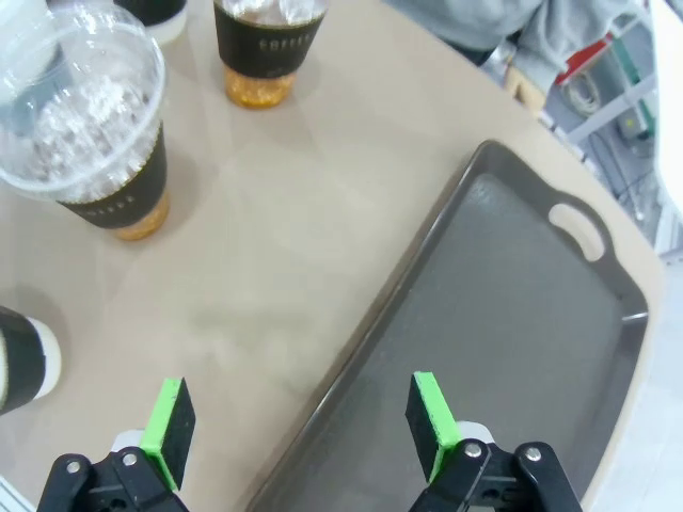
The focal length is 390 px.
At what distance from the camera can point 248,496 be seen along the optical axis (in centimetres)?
24.2

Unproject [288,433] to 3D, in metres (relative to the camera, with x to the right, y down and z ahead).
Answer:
(-0.039, 0.122, 0.259)

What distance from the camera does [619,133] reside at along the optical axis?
1.89 m

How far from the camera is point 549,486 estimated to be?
0.07 metres

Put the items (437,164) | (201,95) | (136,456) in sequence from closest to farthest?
(136,456), (201,95), (437,164)

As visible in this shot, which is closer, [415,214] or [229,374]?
[229,374]

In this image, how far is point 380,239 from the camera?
1.003 ft

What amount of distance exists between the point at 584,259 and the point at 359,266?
9.93 inches

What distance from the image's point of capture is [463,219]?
0.33 meters

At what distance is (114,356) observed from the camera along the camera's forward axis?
239 millimetres

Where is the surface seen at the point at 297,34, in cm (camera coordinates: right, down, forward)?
(-2.8, -14.5, 21.3)

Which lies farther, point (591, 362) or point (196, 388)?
point (591, 362)

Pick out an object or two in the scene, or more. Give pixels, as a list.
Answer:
- clear cups [91,128]

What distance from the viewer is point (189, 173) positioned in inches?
10.92

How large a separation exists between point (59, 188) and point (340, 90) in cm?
26.6

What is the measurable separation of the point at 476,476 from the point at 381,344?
0.21 metres

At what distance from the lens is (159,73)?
130 millimetres

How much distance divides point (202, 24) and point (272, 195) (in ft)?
0.65
